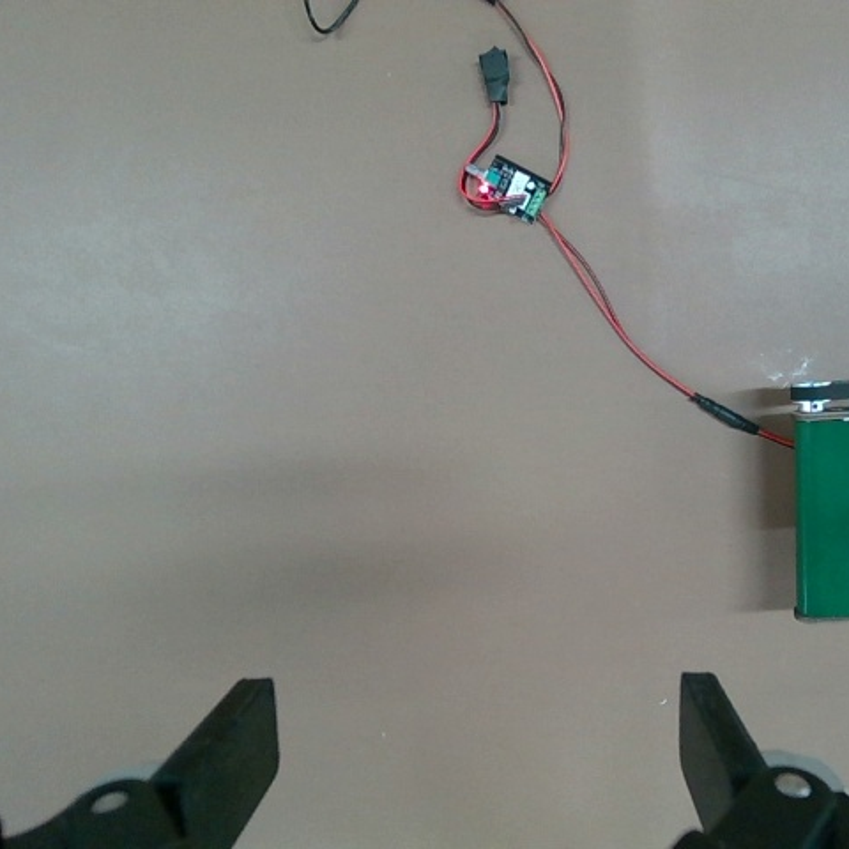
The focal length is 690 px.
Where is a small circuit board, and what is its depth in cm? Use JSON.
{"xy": [522, 190], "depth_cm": 52.8}
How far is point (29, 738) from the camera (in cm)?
62.1
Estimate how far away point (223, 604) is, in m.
0.596
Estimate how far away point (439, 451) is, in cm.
57.0
